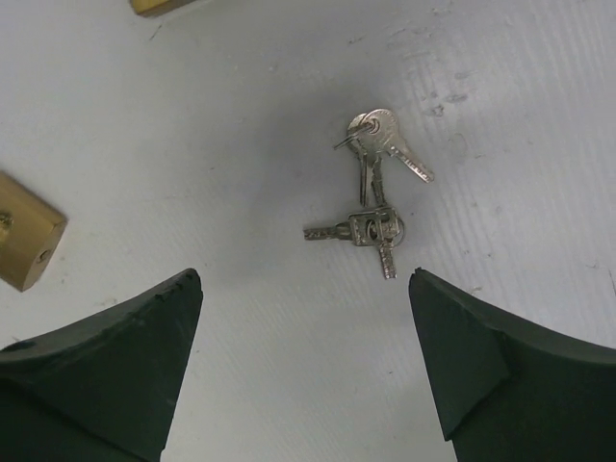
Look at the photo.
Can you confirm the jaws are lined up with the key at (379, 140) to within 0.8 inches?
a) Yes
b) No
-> b
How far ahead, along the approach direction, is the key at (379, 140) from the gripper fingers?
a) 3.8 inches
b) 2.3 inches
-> b
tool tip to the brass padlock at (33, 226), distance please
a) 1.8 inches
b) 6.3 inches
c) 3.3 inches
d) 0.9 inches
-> b
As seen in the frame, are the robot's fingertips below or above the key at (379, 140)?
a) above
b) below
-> b
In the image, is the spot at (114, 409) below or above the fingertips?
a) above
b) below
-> b
